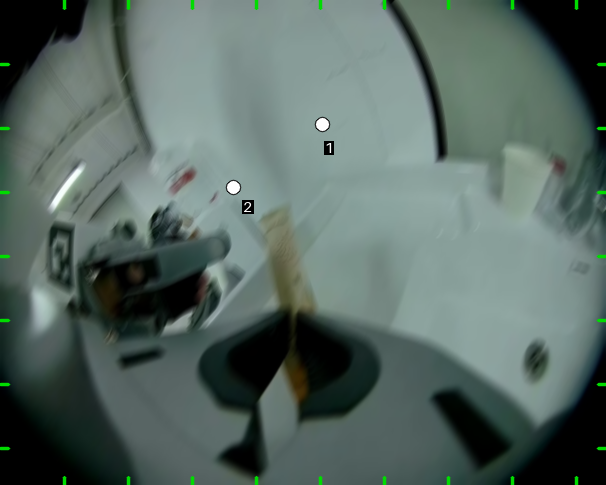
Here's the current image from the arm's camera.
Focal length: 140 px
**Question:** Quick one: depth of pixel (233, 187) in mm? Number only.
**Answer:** 726

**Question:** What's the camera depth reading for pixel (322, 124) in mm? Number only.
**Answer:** 247

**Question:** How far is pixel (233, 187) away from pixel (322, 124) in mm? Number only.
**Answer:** 641

